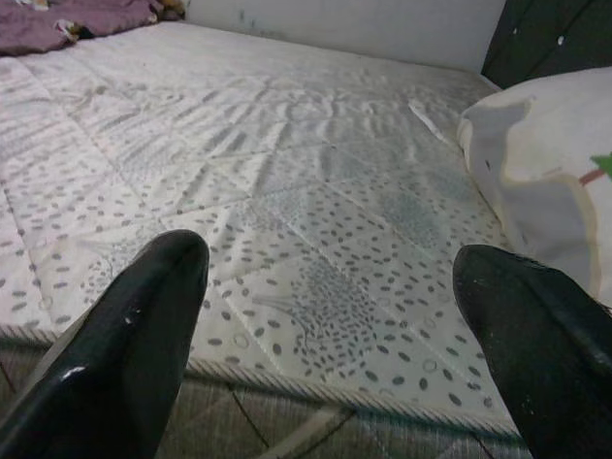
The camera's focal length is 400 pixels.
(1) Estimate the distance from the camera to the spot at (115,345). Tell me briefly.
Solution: Roughly 6.0 cm.
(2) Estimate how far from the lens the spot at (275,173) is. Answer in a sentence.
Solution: It's about 47.7 cm away.
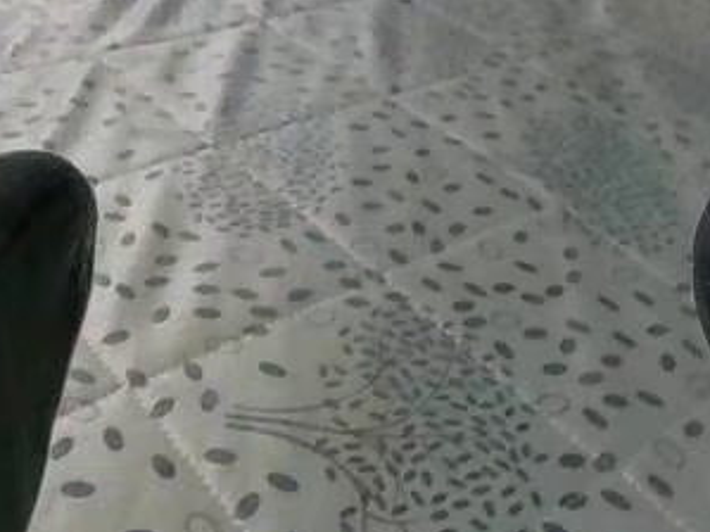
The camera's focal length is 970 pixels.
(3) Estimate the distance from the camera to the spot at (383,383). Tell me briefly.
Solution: Roughly 31.3 cm.
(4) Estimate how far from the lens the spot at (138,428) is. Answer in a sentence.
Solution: It's about 28.7 cm away.
